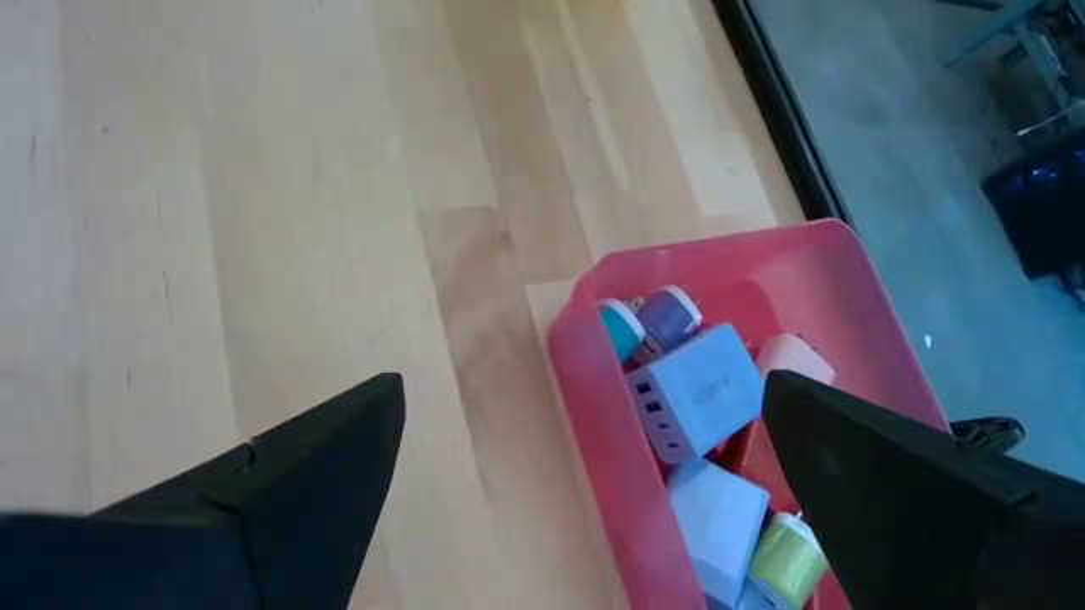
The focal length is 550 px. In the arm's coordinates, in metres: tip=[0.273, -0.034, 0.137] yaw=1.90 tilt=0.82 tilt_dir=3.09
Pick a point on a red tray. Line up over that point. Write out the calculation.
Red tray: pixel (856, 287)
Where the gripper would land: (433, 471)
Gap right in the picture: about 0.225 m
Gap up in the picture: about 0.105 m
Picture right, in the arm's axes = (cos(yaw), sin(yaw)) = (cos(1.90), sin(1.90)) = (-0.323, 0.946)
Picture up, in the arm's axes = (-sin(yaw), cos(yaw)) = (-0.946, -0.323)
Move = gap right * picture right + gap up * picture up = 0.225 * (-0.323, 0.946) + 0.105 * (-0.946, -0.323) = (-0.172, 0.179) m
New position = tip + move = (0.273, -0.034) + (-0.172, 0.179) = (0.101, 0.145) m
Length of the move = sqrt((-0.172)^2 + 0.179^2) = 0.248 m
Already lined up (within 0.02 m)? 0.248 >= 0.02, so no
